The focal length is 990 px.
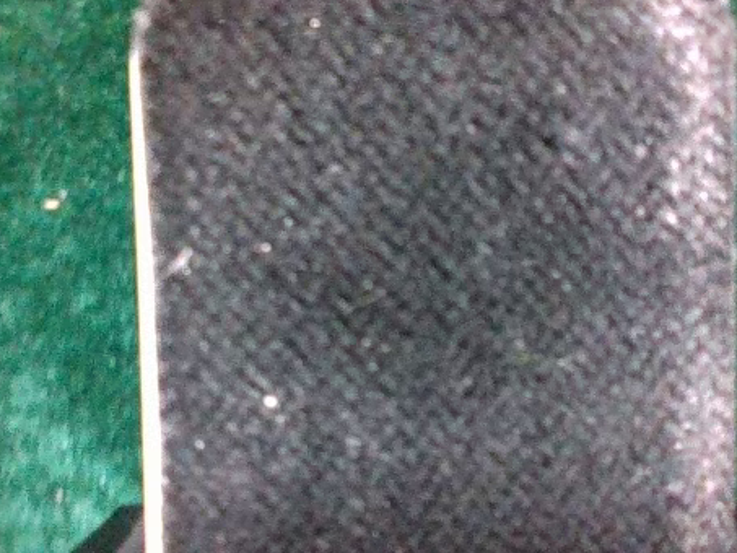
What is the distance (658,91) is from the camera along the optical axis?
0.243ft

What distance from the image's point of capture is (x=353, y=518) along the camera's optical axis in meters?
0.079

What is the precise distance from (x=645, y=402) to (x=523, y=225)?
0.017 m

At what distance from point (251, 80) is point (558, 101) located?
0.076 ft

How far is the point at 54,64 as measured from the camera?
0.406 feet

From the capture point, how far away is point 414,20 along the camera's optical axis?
7.4 cm

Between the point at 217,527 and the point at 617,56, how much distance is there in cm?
4.8

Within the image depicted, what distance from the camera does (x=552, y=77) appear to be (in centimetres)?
7.4

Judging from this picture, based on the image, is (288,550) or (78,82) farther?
(78,82)

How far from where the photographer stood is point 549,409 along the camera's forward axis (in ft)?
0.254

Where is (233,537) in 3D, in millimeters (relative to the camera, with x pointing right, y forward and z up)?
(-11, 80, -21)

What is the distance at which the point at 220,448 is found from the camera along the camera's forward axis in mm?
79

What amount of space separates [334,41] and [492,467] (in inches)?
1.39

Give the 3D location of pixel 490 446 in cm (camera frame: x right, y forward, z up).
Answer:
(1.0, 7.8, -1.4)

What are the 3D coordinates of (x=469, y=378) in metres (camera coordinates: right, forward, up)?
(0.008, 0.077, -0.008)

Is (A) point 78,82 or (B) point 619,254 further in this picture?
(A) point 78,82

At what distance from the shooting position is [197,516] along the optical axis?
0.260 ft

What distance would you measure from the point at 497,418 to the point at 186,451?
2.5 centimetres

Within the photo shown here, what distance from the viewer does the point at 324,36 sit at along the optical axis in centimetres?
7.5

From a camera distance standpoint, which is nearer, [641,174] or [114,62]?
[641,174]

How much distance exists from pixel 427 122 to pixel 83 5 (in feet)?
0.214
